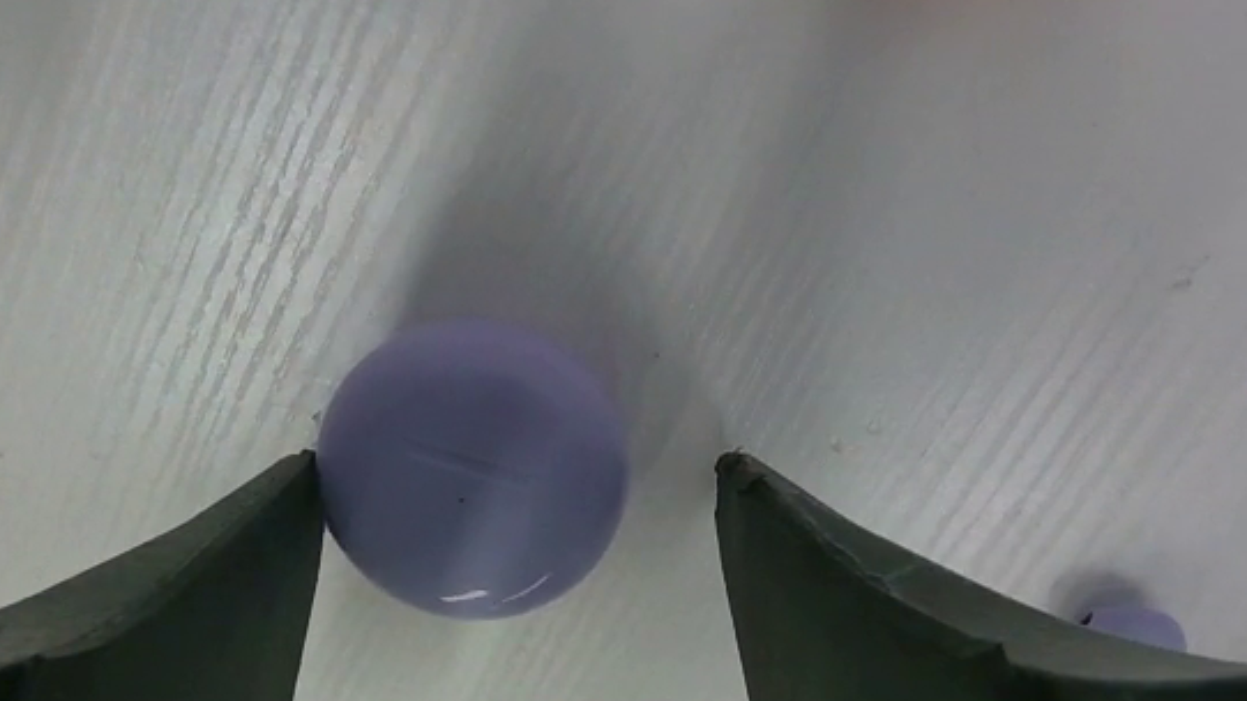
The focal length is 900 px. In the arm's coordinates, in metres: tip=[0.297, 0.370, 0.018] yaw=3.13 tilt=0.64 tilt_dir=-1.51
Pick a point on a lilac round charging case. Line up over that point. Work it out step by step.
Lilac round charging case: at (473, 469)
Going straight down, the gripper lands at: (519, 471)
Gap right in the image ≈ -0.006 m
Gap up in the image ≈ 0.005 m
Image right, in the arm's axes = (cos(yaw), sin(yaw)) = (cos(3.13), sin(3.13)) = (-1.000, 0.012)
Image up, in the arm's axes = (-sin(yaw), cos(yaw)) = (-0.012, -1.000)
Move = gap right × image right + gap up × image up = -0.006 × (-1.000, 0.012) + 0.005 × (-0.012, -1.000) = (0.006, -0.005) m
Target = tip + move = (0.297, 0.370) + (0.006, -0.005) = (0.303, 0.365) m
Distance to move = √(0.006² + (-0.005)²) = 0.008 m
Lined up already (within 0.02 m)? 0.008 < 0.02, so yes
